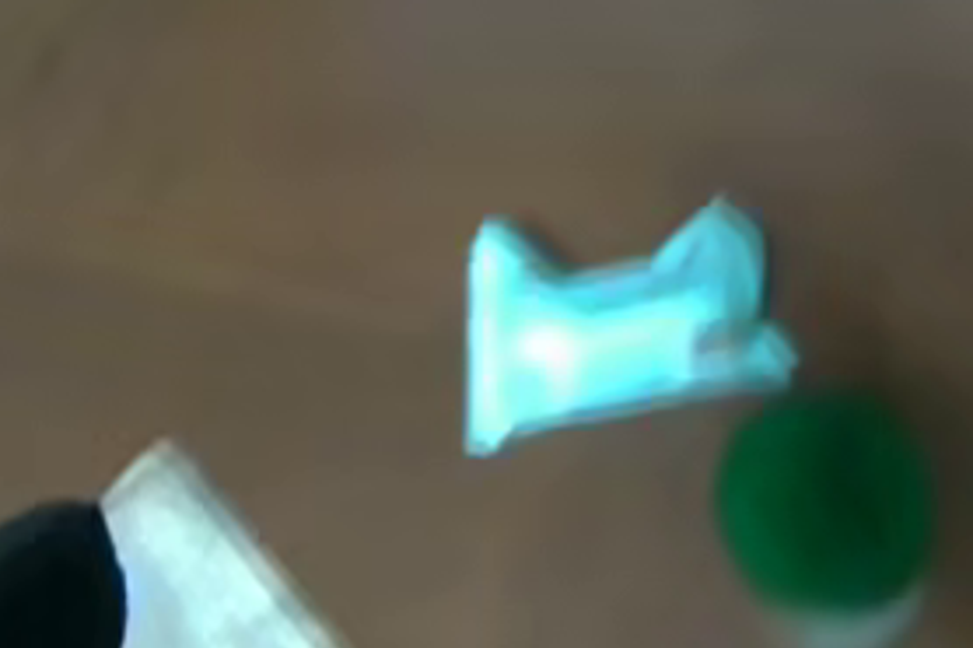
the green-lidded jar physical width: 6.6cm.
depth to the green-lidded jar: 34.9cm.
